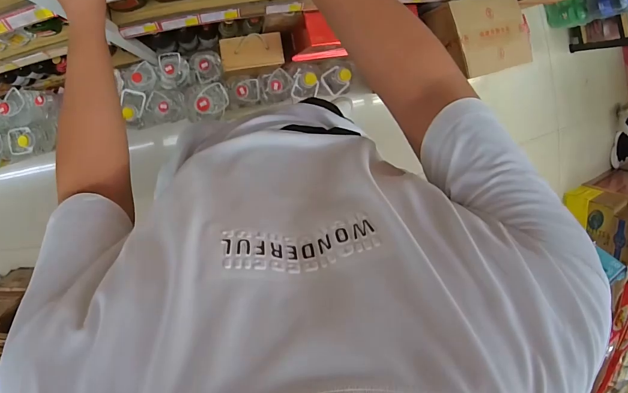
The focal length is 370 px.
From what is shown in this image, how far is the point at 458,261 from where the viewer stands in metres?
0.218

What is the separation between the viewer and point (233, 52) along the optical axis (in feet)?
3.404

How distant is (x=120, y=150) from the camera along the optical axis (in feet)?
1.326

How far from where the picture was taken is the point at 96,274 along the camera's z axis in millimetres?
236

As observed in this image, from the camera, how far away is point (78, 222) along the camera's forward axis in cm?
29.2

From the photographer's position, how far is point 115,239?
11.53 inches

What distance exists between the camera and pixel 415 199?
0.914 feet

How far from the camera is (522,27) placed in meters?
0.950

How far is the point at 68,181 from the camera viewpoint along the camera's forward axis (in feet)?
1.161

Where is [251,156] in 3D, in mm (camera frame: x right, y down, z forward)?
(-64, -41, 375)
